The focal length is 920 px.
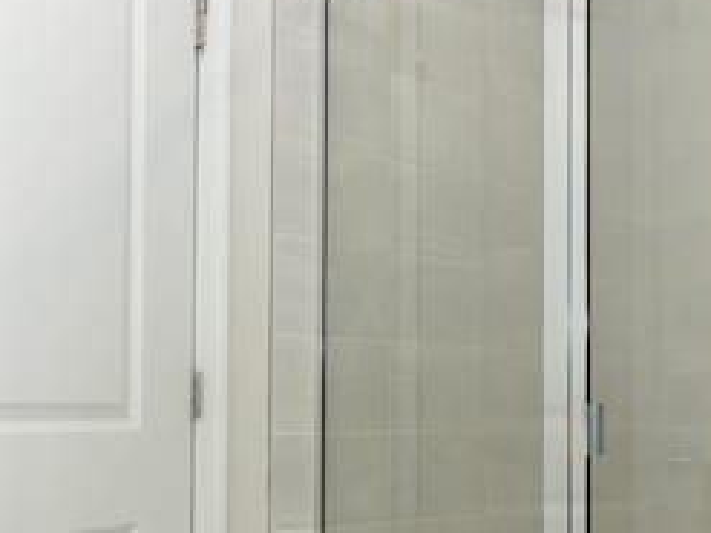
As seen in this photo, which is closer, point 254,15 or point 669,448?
point 669,448

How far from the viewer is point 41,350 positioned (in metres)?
1.56

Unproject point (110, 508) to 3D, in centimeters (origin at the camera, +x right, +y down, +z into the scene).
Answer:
(-43, 43, 162)

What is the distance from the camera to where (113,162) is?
170cm

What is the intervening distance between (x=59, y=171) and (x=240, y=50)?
0.51 m

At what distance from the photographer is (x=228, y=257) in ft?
6.08

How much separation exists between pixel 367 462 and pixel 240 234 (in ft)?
1.76

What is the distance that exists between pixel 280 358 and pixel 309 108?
55cm

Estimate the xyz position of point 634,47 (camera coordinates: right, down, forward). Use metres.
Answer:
(0.50, -0.38, 1.67)

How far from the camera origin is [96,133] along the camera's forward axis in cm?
169

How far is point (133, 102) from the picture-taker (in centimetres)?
175

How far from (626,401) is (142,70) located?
106 centimetres

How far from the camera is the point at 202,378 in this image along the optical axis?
179 centimetres

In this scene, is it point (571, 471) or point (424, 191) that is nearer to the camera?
point (571, 471)

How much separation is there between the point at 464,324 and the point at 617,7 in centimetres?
63

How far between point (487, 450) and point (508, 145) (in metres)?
0.57

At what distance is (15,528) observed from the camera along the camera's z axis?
1.49 meters

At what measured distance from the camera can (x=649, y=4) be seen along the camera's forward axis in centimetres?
169

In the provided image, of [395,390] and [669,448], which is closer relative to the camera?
[669,448]

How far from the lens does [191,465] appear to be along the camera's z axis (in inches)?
69.0

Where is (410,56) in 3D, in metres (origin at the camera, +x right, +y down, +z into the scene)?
(0.12, -0.42, 1.96)
